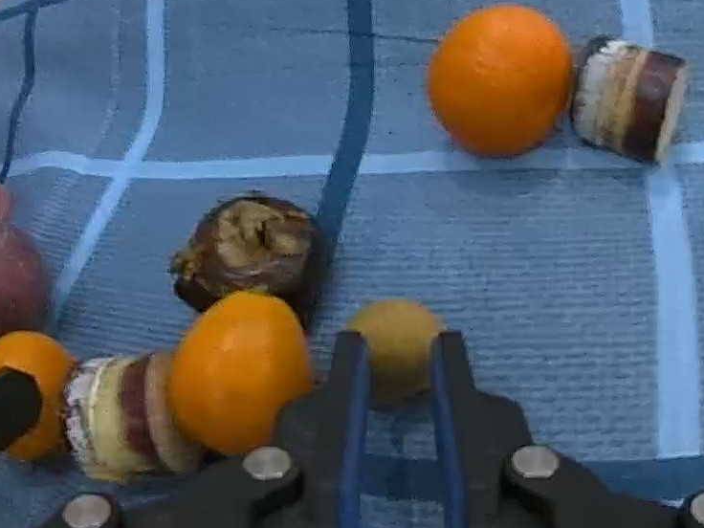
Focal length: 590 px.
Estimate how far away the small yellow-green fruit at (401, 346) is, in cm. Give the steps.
Real span ≈ 2.3 cm
Endpoints: (385, 300), (418, 392)
Span in pixels = sqrt((418 - 385)^2 + (392 - 300)^2) = 98 px
Distance = focal length * real span / span in pixels = 590 * 2.3 / 98 = 13.8 cm
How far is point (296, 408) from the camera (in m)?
0.093
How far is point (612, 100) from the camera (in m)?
0.162
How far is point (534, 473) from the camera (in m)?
0.075
